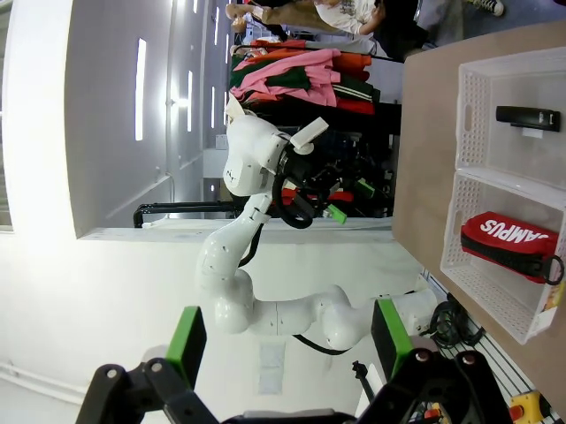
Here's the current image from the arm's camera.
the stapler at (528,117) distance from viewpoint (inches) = 14.9
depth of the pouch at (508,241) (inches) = 16.8
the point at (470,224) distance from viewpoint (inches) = 20.3
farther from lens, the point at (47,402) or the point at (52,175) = point at (47,402)
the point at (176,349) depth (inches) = 4.1
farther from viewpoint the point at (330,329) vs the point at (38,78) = point at (38,78)
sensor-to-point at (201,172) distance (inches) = 224.9
